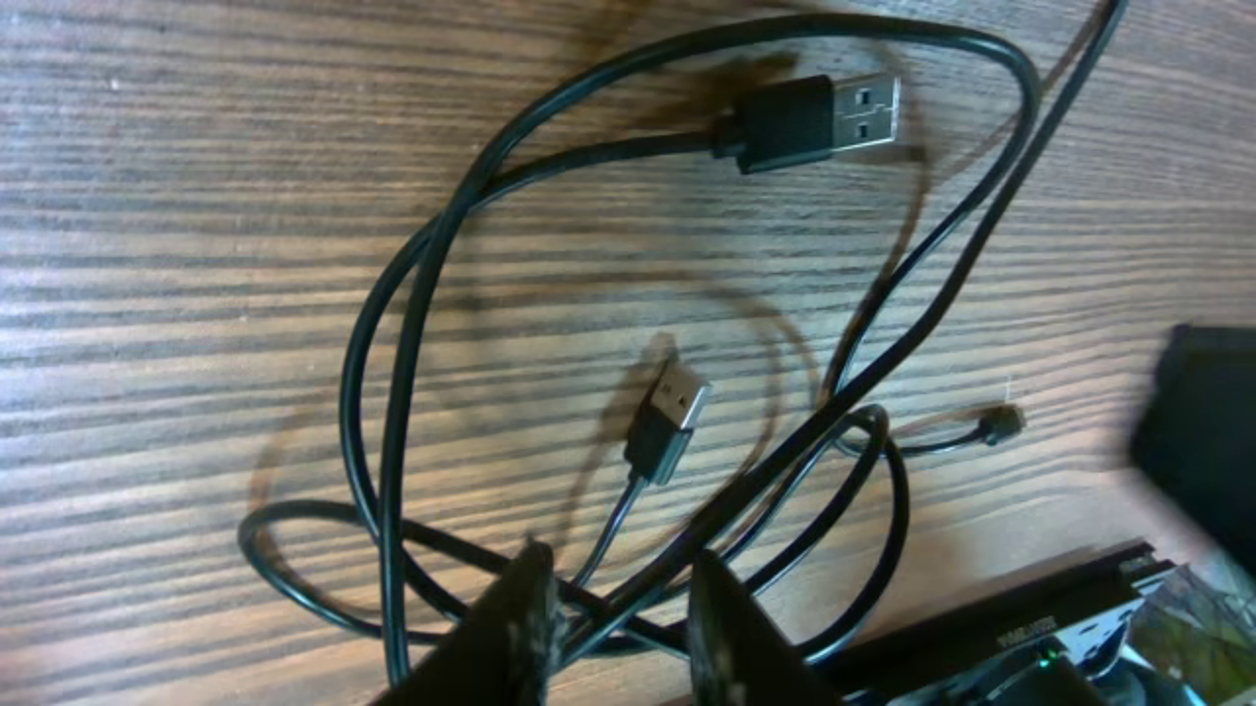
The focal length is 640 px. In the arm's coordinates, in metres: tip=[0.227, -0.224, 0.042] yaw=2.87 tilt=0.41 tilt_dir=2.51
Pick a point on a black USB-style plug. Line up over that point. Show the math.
Black USB-style plug: pixel (809, 118)
Where the gripper would land: (526, 371)
Offset right in the picture ≈ 0.054 m
Offset up in the picture ≈ 0.051 m
Picture right, in the arm's axes = (cos(yaw), sin(yaw)) = (cos(2.87), sin(2.87)) = (-0.963, 0.268)
Picture up, in the arm's axes = (-sin(yaw), cos(yaw)) = (-0.268, -0.963)
Move = offset right × picture right + offset up × picture up = 0.054 × (-0.963, 0.268) + 0.051 × (-0.268, -0.963) = (-0.066, -0.035) m
New position = tip + move = (0.227, -0.224) + (-0.066, -0.035) = (0.161, -0.259) m
Distance to move = √((-0.066)² + (-0.035)²) = 0.075 m
Lined up to begin with (within 0.02 m)? 0.075 ≥ 0.02, so no
